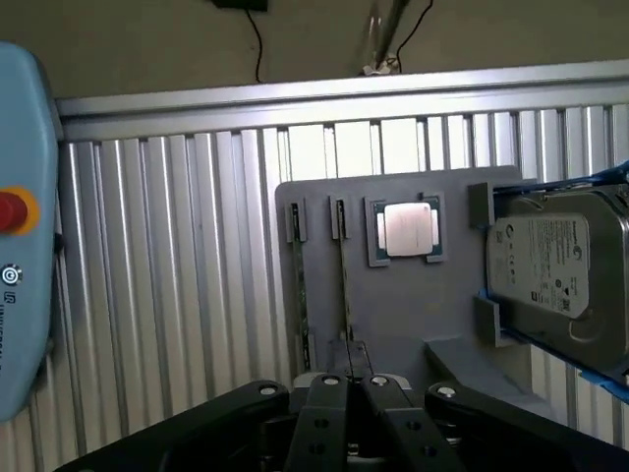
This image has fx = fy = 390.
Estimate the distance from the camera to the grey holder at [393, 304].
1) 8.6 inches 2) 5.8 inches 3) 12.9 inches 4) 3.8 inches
3) 12.9 inches
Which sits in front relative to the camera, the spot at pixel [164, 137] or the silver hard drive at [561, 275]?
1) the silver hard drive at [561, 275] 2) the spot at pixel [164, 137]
1) the silver hard drive at [561, 275]
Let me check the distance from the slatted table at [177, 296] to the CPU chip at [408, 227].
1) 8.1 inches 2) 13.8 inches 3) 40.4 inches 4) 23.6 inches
1) 8.1 inches
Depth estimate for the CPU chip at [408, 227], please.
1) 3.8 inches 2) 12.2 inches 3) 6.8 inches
2) 12.2 inches
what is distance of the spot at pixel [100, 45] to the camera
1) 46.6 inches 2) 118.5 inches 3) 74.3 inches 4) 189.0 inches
1) 46.6 inches
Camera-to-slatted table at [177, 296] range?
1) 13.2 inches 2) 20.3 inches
1) 13.2 inches
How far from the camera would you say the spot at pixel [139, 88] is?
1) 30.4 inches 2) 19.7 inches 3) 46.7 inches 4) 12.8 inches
3) 46.7 inches
